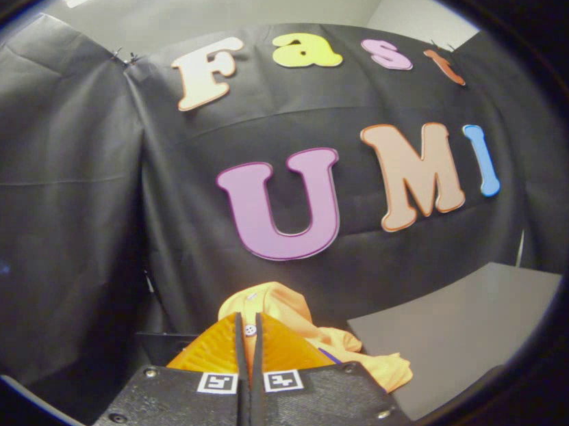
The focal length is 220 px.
1. Which object, the spot at pixel 142,290 or the spot at pixel 201,65, has more distance to the camera? Use a full sentence.
Of the two, the spot at pixel 142,290 and the spot at pixel 201,65, the farther is the spot at pixel 201,65.
2. What's the camera's distance to the spot at pixel 435,159? Use a full sentence.
From where the picture was taken, the spot at pixel 435,159 is about 20.9 in away.
3. Need depth of the spot at pixel 210,110 from the camera. Use a full sentence.
From the lens, the spot at pixel 210,110 is about 21.8 in away.
4. The spot at pixel 300,91 — depth? Use a full sentence.
Relative to the camera, the spot at pixel 300,91 sits at a depth of 21.8 in.
5. Give the depth of the spot at pixel 127,295 relative to the camera. Use a full sentence.
The scene depth at the spot at pixel 127,295 is 15.2 in.
6. I want to know how far the spot at pixel 339,232 is from the camera. Use a full sentence.
From where the picture was taken, the spot at pixel 339,232 is about 21.8 in away.
7. how far apart the spot at pixel 127,295 and the spot at pixel 339,232
Reply in plain English.
Straight-line distance, the spot at pixel 127,295 to the spot at pixel 339,232: 21.4 in.
8. How much distance lies between the spot at pixel 210,110 and the spot at pixel 201,65, point to point? Use a full sentence.
From the spot at pixel 210,110 to the spot at pixel 201,65 it is 9.0 in.
